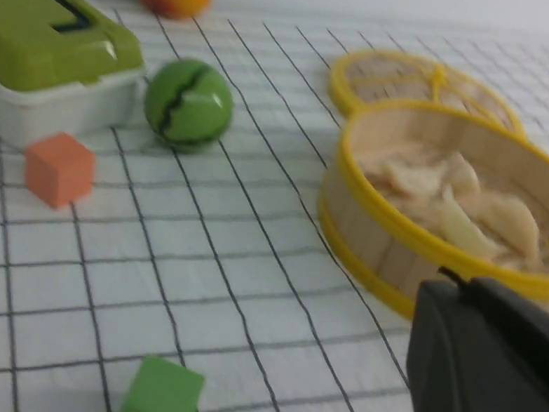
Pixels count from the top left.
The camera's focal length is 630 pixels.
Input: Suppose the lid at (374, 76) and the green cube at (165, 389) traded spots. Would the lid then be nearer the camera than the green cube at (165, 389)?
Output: Yes
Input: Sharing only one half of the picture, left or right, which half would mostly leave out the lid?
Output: Left
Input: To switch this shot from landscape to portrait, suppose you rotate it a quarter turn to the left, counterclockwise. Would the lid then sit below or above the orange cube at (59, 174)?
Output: Above
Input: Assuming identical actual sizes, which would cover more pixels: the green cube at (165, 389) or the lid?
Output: The green cube
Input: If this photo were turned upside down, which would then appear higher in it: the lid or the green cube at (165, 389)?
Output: The green cube
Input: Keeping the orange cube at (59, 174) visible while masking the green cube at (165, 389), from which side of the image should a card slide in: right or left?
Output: Right
